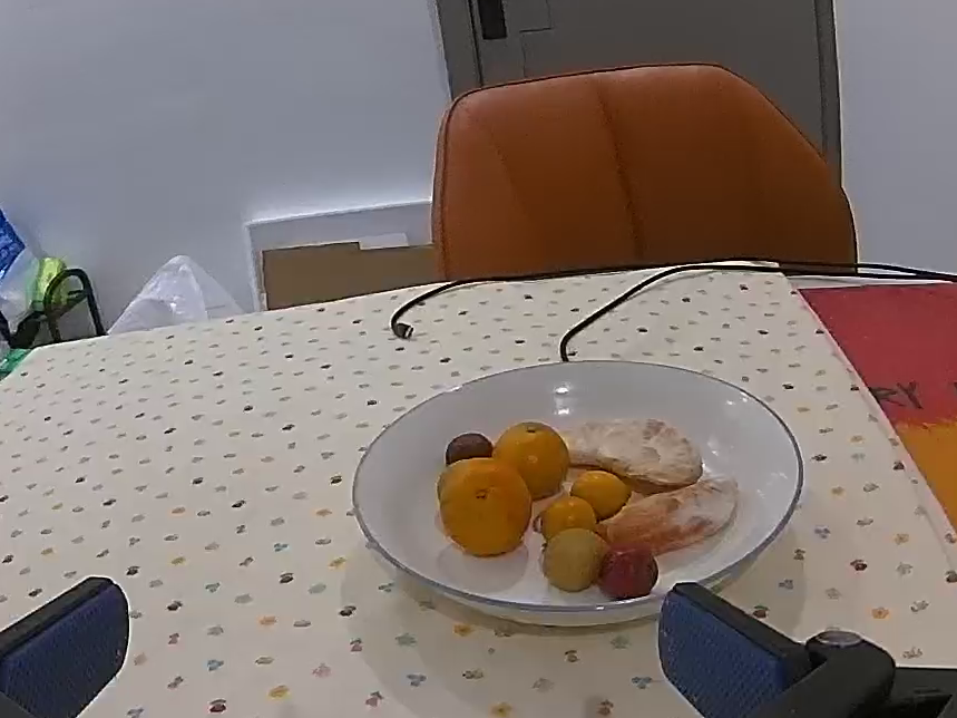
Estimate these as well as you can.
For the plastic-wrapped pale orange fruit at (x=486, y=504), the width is 0.041 m.
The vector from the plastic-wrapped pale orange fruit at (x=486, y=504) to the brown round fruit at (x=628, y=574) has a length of 0.073 m.
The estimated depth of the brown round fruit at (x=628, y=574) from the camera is 0.327 m.
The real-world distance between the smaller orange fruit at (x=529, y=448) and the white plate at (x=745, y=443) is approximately 0.109 m.
